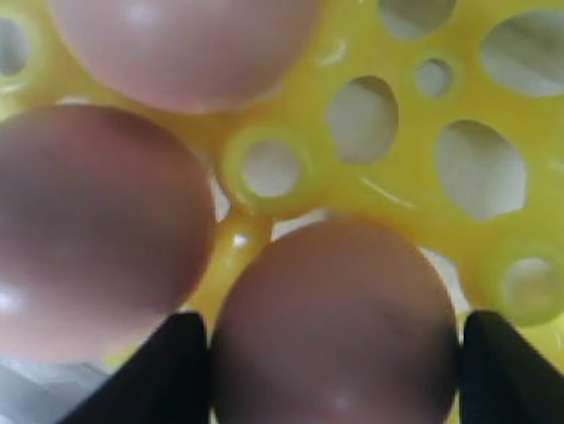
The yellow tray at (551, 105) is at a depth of 11.9 cm.
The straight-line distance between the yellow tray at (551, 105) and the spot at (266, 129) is 4.8 cm.
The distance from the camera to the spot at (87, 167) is 11.1 cm.
